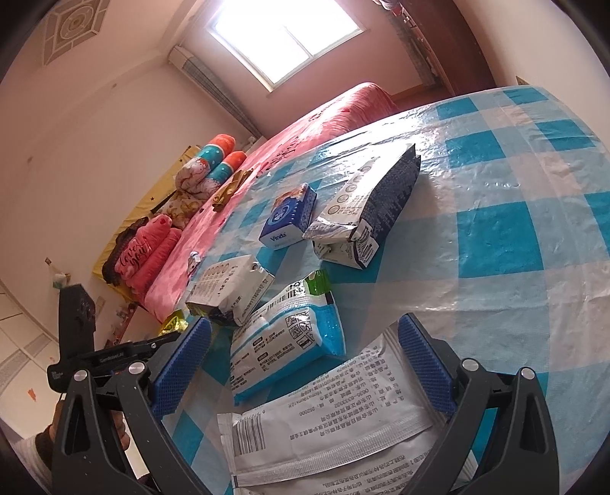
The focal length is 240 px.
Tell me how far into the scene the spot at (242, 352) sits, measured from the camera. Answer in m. Somewhere near 0.154 m.
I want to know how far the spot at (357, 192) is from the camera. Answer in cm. It's roughly 18.1 cm from the lens.
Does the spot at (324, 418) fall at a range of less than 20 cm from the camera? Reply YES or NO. YES
